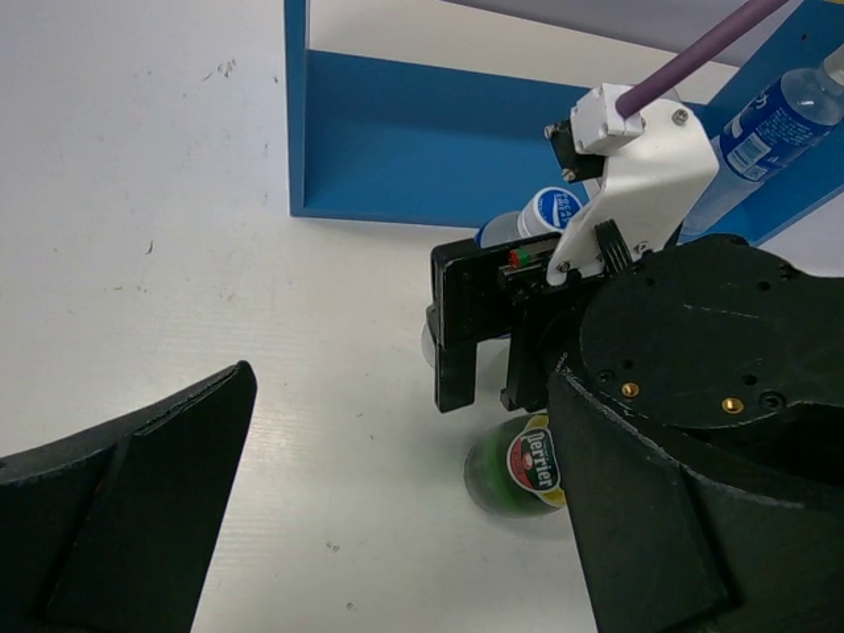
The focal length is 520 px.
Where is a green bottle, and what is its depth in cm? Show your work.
Position in the image: (511, 471)
Endpoints: (501, 425), (521, 516)
Apparent span = sqrt((521 - 501)**2 + (516 - 425)**2) = 93 px
Actual span ~ 6.0 cm
Distance = focal length * actual span / apparent span = 520 * 6.0 / 93 = 33.5 cm
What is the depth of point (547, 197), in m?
0.269
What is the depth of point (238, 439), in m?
0.139
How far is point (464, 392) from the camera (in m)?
0.278
